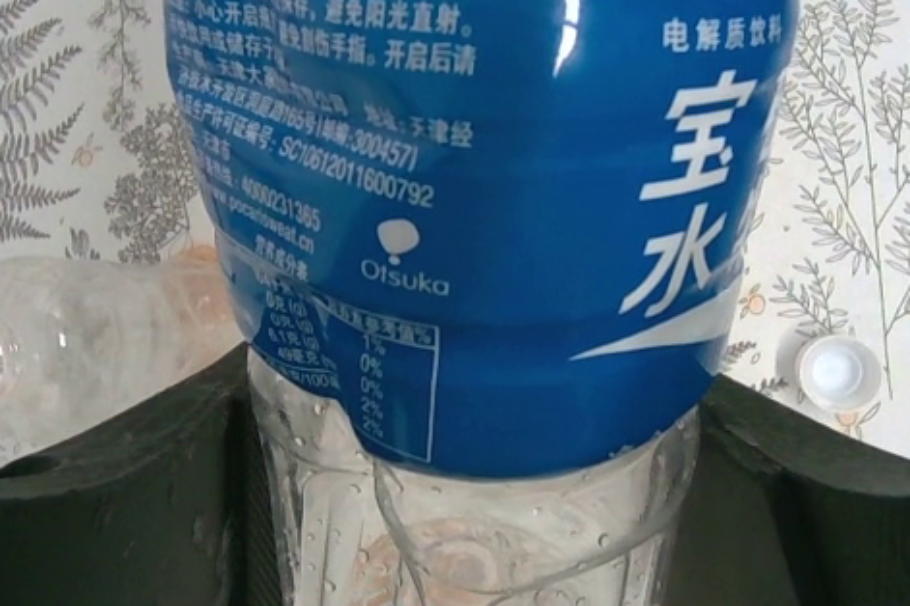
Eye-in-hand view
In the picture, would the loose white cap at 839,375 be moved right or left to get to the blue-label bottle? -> Left.
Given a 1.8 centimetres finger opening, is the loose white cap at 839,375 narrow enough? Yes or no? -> No.
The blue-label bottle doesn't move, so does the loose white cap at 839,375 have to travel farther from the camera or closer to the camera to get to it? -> Closer.
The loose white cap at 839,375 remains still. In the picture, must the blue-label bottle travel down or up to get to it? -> Down.
